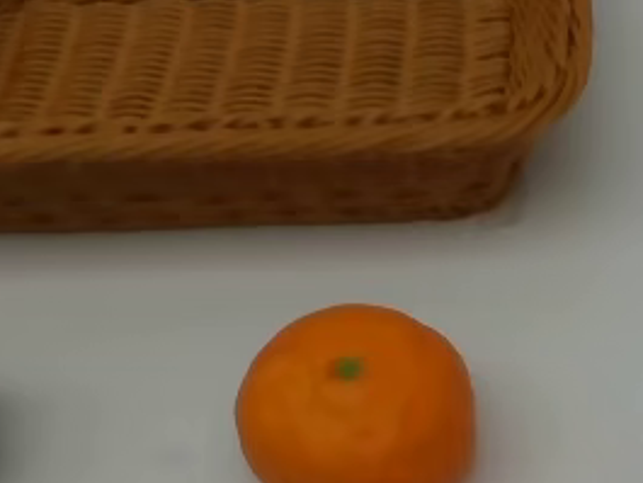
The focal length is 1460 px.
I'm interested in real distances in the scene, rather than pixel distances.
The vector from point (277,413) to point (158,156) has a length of 12 cm.
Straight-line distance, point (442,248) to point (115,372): 13 cm.
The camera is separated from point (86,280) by 57 cm.
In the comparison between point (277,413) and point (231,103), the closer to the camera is point (277,413).
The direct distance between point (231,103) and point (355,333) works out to 21 cm.
